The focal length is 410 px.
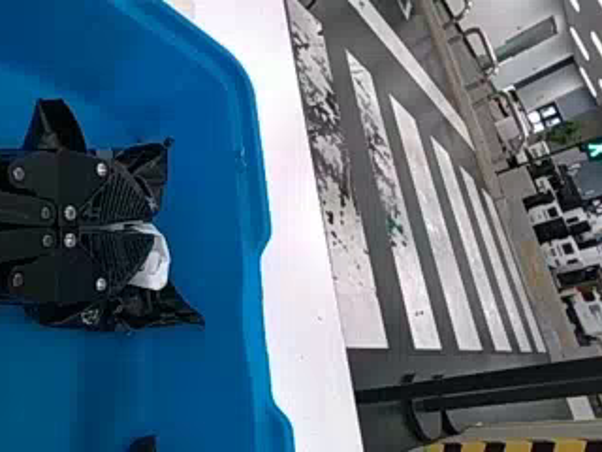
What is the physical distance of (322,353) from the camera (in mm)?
344

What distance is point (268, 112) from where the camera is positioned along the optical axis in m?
0.41

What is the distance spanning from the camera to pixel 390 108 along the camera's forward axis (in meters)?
3.57

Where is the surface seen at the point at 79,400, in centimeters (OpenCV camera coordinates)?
(-10.1, 7.9, 17.9)

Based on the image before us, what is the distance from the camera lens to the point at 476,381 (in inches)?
47.86

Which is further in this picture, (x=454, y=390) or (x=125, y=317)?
(x=454, y=390)

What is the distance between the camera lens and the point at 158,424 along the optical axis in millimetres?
192

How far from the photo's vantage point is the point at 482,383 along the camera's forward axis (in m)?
1.21

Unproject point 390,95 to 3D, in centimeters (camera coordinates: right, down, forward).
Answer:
(79.7, -117.9, 371.7)

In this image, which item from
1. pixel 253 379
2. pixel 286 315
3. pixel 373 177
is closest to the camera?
pixel 253 379

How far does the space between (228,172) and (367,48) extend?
383.4cm

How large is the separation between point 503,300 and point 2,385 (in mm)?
4815

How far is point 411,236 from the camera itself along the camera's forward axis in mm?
2831

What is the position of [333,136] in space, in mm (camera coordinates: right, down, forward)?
(187, -522, 2397)

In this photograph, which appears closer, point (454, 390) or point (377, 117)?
point (454, 390)

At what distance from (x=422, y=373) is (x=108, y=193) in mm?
2328

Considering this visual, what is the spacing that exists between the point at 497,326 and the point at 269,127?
397.3 cm

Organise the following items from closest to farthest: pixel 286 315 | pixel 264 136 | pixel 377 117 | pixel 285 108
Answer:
pixel 286 315 < pixel 264 136 < pixel 285 108 < pixel 377 117

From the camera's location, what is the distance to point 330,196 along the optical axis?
82.24 inches

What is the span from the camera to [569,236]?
21.712 ft

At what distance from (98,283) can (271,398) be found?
0.302 ft

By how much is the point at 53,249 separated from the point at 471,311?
356.2 cm

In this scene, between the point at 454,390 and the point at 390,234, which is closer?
the point at 454,390
